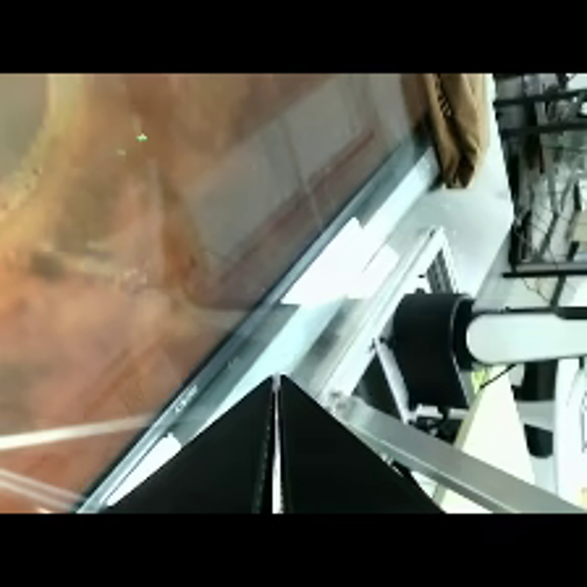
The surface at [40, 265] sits 395mm from the camera.
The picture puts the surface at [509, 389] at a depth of 1010mm.
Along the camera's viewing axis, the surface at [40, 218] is 393mm out.
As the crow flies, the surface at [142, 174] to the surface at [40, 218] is 93mm.
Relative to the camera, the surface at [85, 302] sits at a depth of 423mm.
